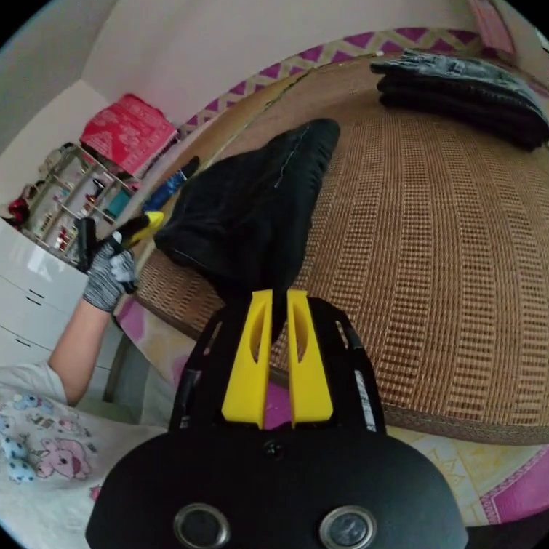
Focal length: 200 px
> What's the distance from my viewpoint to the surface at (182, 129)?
Around 2.881 meters.
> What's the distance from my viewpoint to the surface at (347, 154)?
Around 0.479 meters.
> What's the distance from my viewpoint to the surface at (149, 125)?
Around 2.501 meters.
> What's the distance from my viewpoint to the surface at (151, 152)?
Around 2.640 meters.
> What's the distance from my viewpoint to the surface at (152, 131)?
Around 2.555 meters.
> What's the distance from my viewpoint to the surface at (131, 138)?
Around 2.371 meters.
